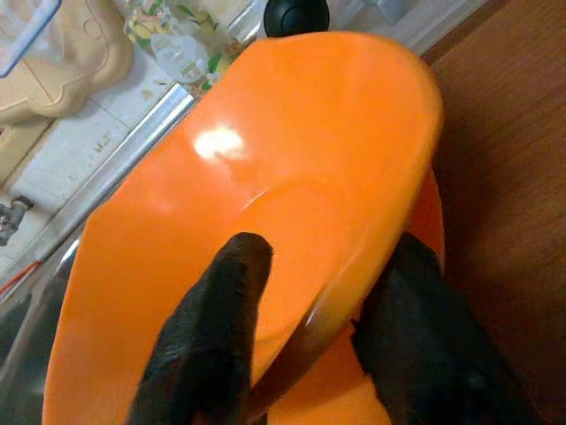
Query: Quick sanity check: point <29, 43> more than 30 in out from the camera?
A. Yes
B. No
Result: B. No
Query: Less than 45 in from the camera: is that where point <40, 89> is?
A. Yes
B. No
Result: A. Yes
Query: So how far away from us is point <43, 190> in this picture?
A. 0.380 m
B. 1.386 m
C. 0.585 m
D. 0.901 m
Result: C. 0.585 m
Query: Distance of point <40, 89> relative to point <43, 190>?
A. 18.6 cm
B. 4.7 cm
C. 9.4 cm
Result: A. 18.6 cm
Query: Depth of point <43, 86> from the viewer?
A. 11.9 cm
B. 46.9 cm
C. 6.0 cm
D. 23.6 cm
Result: B. 46.9 cm
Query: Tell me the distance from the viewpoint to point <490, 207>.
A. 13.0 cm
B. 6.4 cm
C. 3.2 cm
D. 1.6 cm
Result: A. 13.0 cm
